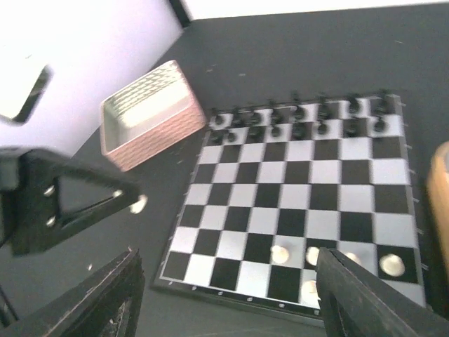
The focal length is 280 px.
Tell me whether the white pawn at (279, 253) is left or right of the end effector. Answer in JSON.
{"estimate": "right"}
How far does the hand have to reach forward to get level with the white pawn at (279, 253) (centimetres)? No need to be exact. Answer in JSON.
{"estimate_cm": 13}
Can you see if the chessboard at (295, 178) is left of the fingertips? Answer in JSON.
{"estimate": false}
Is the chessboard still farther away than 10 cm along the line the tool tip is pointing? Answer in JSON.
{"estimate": true}
